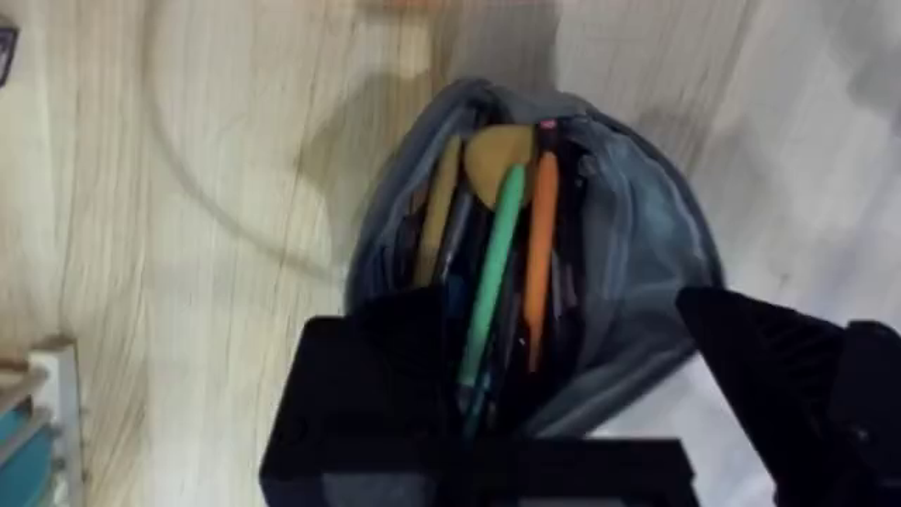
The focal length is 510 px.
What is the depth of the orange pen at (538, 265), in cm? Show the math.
Physical span: about 10.7 cm
Edges: (531, 371), (547, 150)
Apparent span = sqrt((547 - 531)^2 + (371 - 150)^2) = 222 px
Depth = focal length * physical span / apparent span = 510 * 10.7 / 222 = 24.6 cm
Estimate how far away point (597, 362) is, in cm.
22.9
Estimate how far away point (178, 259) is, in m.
0.27
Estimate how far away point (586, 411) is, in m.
0.23
